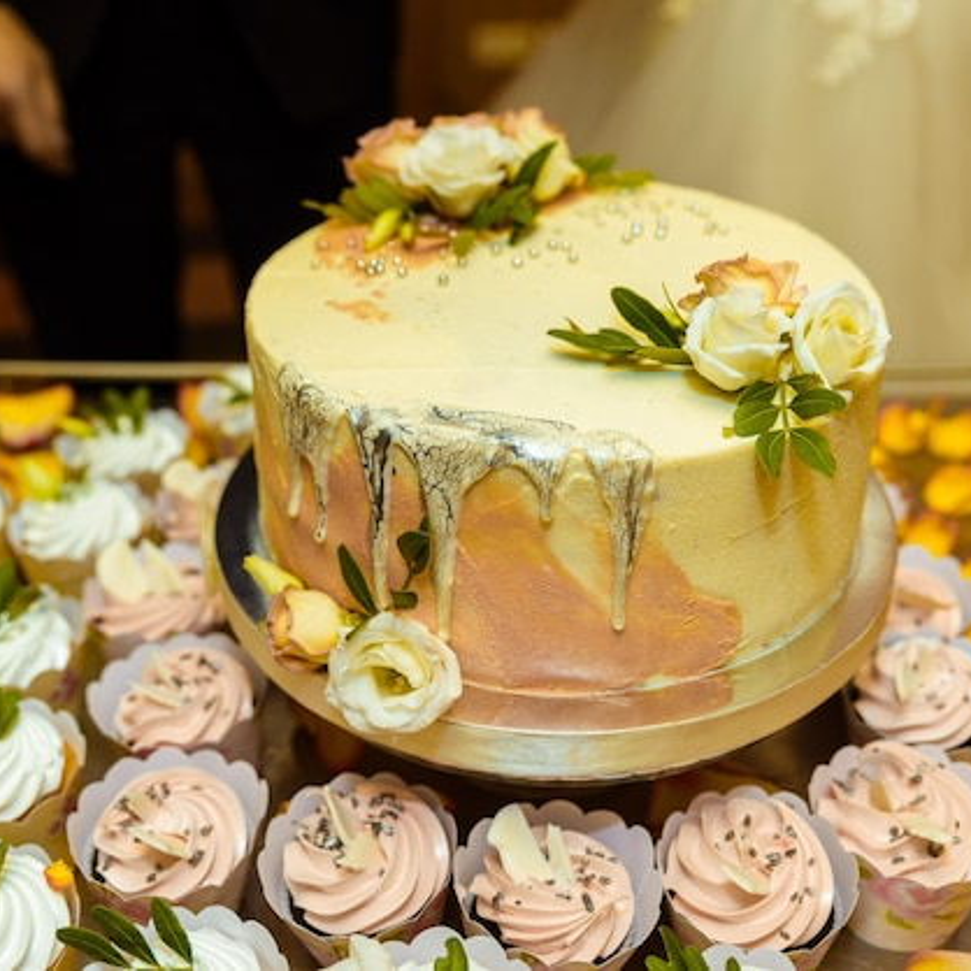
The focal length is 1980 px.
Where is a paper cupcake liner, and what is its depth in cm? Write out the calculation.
Pixel: (914, 897)
Edges: (900, 948), (953, 760)
Apparent span = √((953 − 900)² + (948 − 760)²) = 195 px
Real span ≈ 8.0 cm
Depth = focal length × real span / apparent span = 1980 × 8.0 / 195 = 81.2 cm
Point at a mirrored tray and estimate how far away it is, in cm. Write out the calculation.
Pixel: (595, 718)
Edges: (261, 667), (837, 686)
Apparent span = √((837 − 261)² + (686 − 667)²) = 576 px
Real span ≈ 22.3 cm
Depth = focal length × real span / apparent span = 1980 × 22.3 / 576 = 76.7 cm
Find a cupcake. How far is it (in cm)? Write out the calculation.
Pixel: (914, 839)
Edges: (872, 742), (951, 934)
Apparent span = √((951 − 872)² + (934 − 742)²) = 208 px
Real span ≈ 8.5 cm
Depth = focal length × real span / apparent span = 1980 × 8.5 / 208 = 80.9 cm
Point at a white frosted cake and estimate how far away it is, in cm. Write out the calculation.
Pixel: (567, 435)
Edges: (256, 407), (865, 458)
Apparent span = √((865 − 256)² + (458 − 407)²) = 611 px
Real span ≈ 23.5 cm
Depth = focal length × real span / apparent span = 1980 × 23.5 / 611 = 76.2 cm
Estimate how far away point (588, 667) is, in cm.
76.3
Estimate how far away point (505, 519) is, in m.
0.74
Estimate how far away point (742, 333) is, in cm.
74.0
